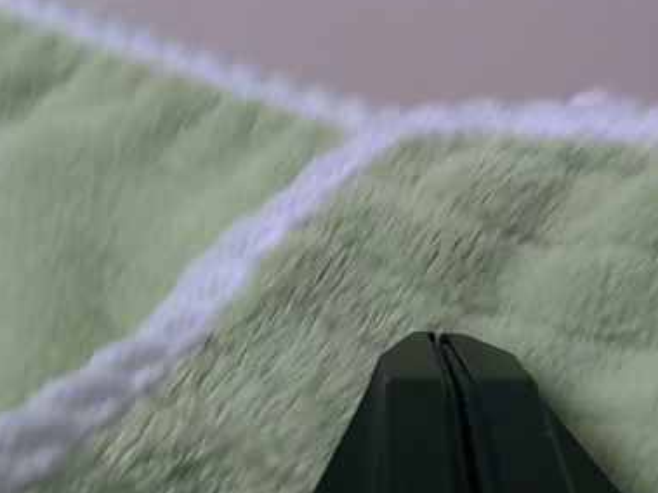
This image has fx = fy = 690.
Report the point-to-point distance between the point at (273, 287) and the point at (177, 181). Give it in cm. 3.3 centimetres
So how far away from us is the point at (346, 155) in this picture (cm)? 11.4 centimetres
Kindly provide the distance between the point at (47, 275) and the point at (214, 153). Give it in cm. 3.4 centimetres
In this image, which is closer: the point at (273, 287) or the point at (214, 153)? The point at (273, 287)
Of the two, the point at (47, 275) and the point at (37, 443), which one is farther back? The point at (47, 275)
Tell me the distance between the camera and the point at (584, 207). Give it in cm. 10.1 centimetres
